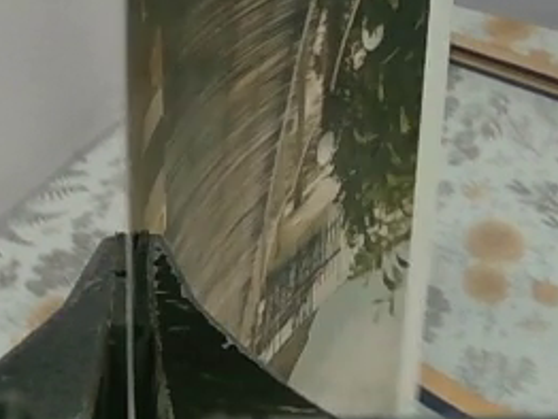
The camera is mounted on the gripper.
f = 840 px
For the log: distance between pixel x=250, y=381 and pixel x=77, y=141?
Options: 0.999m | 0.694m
0.694m
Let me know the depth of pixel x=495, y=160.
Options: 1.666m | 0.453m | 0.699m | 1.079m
0.699m
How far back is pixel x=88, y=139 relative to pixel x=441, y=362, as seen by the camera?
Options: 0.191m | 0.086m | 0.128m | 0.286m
0.191m
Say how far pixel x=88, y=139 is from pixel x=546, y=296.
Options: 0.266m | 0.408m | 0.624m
0.408m
